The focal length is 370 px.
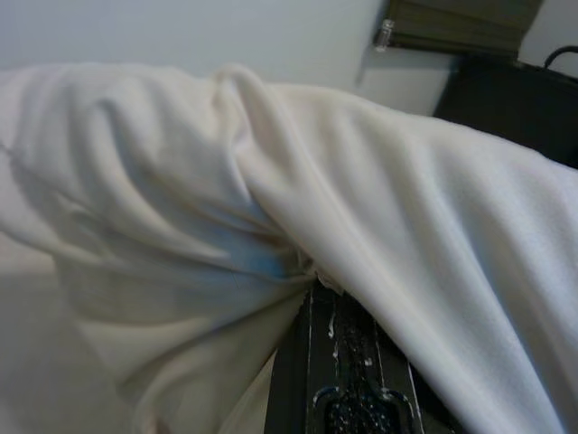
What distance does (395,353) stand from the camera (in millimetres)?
65

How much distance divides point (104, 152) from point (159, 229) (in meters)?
0.027

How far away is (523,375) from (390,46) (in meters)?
0.993

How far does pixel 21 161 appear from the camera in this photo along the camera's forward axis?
4.50 inches

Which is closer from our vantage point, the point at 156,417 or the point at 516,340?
the point at 516,340

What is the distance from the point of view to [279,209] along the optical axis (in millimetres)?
80

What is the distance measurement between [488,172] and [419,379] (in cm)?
4.2

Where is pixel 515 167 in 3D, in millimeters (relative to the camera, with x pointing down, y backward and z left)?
(-10, -75, -46)

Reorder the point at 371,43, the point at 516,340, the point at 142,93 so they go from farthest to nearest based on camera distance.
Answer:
the point at 371,43 > the point at 142,93 > the point at 516,340

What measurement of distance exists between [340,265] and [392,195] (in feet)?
0.065

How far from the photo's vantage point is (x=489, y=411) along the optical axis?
0.060 metres

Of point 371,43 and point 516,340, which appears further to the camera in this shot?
point 371,43

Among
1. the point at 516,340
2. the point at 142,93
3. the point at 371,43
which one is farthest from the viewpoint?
the point at 371,43

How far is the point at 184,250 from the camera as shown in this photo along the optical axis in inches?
3.68

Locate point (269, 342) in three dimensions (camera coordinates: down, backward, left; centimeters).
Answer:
(3.4, -9.9, 0.6)

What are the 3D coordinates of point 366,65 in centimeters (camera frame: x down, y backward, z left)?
(-37.9, -92.0, -18.8)

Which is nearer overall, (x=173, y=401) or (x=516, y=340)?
(x=516, y=340)

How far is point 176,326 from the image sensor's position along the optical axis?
108mm

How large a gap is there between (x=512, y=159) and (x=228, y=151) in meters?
0.063

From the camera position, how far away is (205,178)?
88mm

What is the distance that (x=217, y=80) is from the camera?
0.109m

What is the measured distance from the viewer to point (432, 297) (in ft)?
0.226

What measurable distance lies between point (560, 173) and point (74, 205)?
0.123 m
